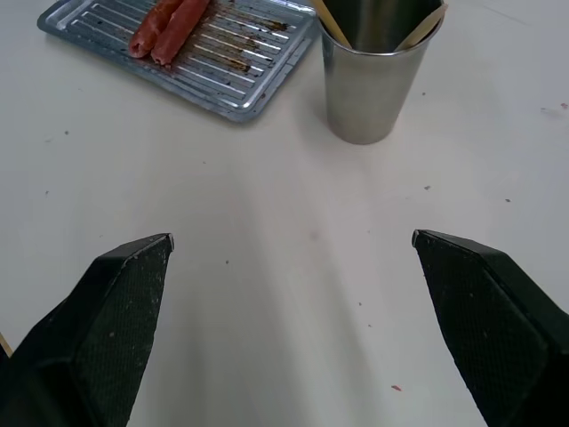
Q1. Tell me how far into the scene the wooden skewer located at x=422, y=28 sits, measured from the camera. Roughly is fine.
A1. 178 millimetres

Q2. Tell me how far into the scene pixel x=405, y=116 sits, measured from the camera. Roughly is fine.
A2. 254 millimetres

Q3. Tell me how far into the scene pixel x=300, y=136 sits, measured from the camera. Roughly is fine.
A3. 258 millimetres

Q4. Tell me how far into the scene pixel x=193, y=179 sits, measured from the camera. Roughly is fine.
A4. 253 millimetres

